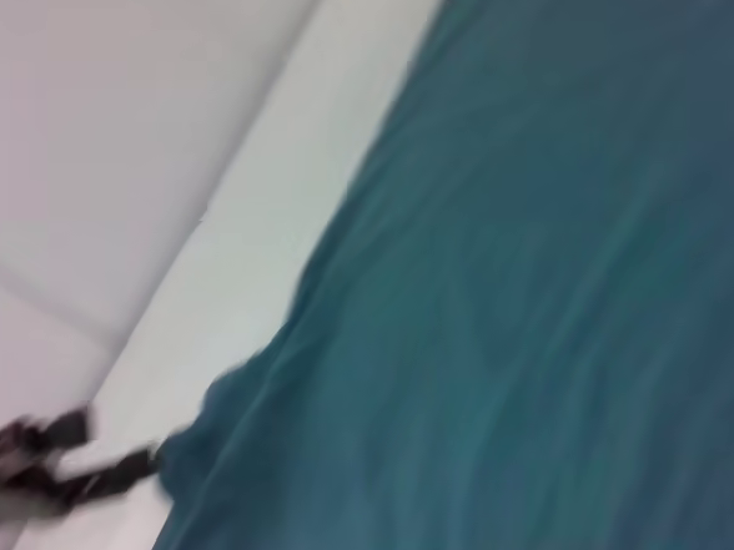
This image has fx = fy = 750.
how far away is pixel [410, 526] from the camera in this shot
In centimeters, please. 36.5 centimeters.
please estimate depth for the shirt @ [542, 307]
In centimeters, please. 38.2 centimeters.
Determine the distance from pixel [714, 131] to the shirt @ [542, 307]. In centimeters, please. 11.7 centimeters.
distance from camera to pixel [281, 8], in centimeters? 94.3 centimeters.
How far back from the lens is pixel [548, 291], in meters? 0.385 meters.
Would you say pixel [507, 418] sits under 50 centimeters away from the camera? Yes.
